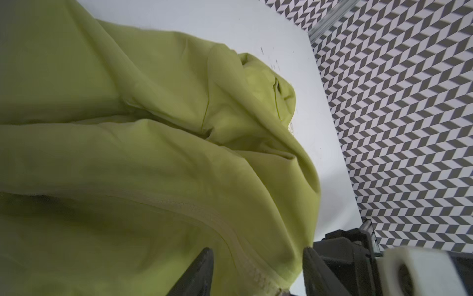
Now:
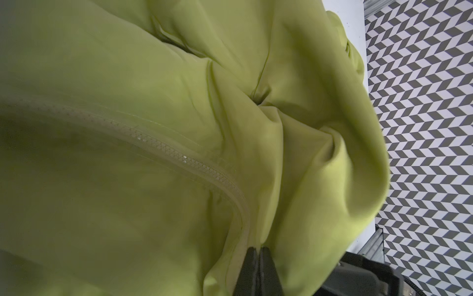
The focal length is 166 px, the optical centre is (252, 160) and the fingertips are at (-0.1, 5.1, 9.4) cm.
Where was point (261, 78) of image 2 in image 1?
[204, 119]
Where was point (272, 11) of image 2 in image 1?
[205, 76]
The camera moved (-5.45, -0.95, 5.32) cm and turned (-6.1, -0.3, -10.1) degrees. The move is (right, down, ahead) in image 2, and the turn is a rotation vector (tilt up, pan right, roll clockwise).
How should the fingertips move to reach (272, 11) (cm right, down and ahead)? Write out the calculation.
Match in image 1: (205, 76)
Lens distortion: small
Corrected for the turn = (205, 76) rotated by (6.1, 0.3, 10.1) degrees = (221, 45)
Shift in x = 221 - 272 = -51 px
Pixels from centre = 221 - 252 = -31 px
Depth = (focal length * move right - pixels from centre * move ahead) / shift = (166 * (-5.45) - (-31) * 5.32) / (-51) = (-904.7 - (-164.92)) / (-51) = -739.78 / (-51) = 14.5 cm
Right of the camera ~ 1.7 cm
Down from the camera ~ -12.2 cm
Offset = (right, down, depth) - fingertips = (1.7, -12.2, 14.5) - (-0.1, 5.1, 9.4) = (1.8, -17.3, 5.1) cm
Between the fingers? no
